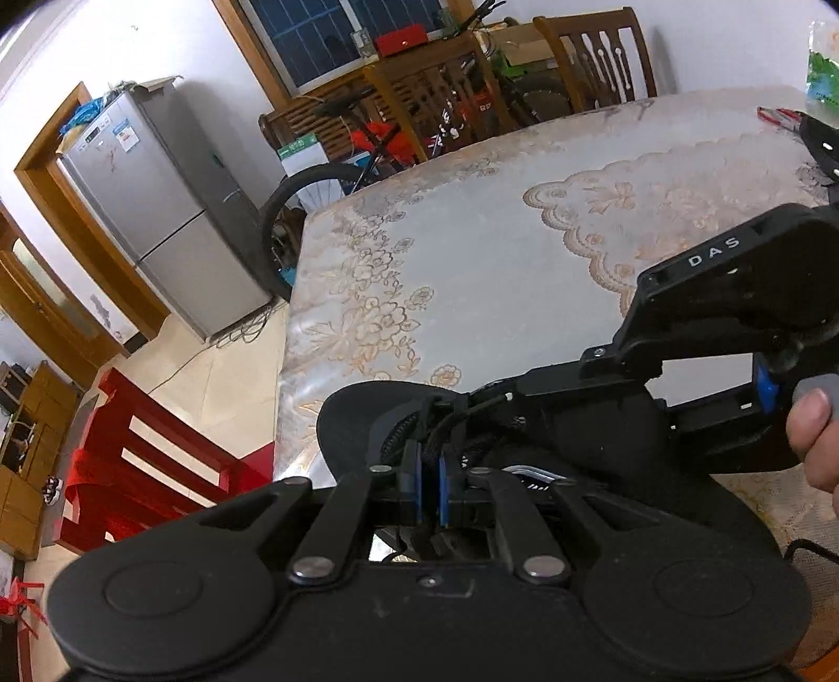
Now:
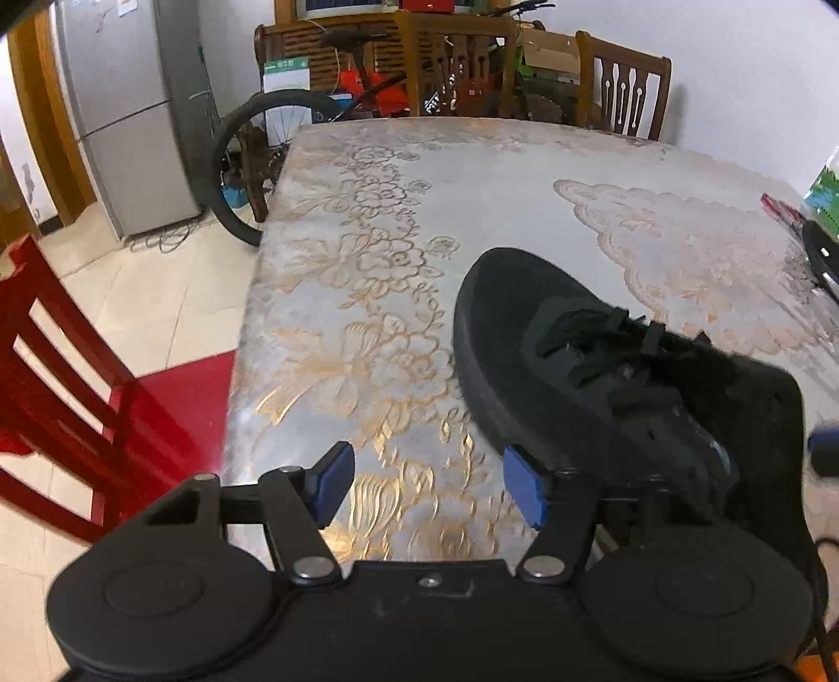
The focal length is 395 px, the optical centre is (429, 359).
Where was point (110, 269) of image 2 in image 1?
[203, 369]
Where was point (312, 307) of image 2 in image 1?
[324, 381]
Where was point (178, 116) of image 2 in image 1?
[218, 221]
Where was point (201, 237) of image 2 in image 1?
[279, 320]
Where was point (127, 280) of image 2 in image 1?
[221, 375]
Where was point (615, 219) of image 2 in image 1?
[585, 207]
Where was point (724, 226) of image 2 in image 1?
[712, 165]
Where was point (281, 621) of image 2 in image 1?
on the gripper
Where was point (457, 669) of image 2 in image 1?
on the gripper
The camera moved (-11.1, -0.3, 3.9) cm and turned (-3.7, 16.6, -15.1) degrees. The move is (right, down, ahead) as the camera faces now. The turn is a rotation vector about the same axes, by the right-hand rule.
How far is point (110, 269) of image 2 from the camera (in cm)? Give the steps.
In image 1: (203, 369)
Lens distortion: too large to triangulate
Depth by eye ≈ 145.6 cm
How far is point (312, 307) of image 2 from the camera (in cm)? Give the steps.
In image 1: (324, 381)
Lens distortion: small
With the camera's turn undone = (324, 381) rotated by (3.7, -16.6, 15.1) degrees = (189, 308)
Shift in x = 189 − 312 = -123 px
Pixels from centre = 189 − 429 = -240 px
Depth = (focal length × move right − pixels from centre × move ahead) / shift = (395 × (-11.1) − (-240) × 3.9) / (-123) = (-4384.5 − (-936)) / (-123) = -3448.5 / (-123) = 28.0 cm
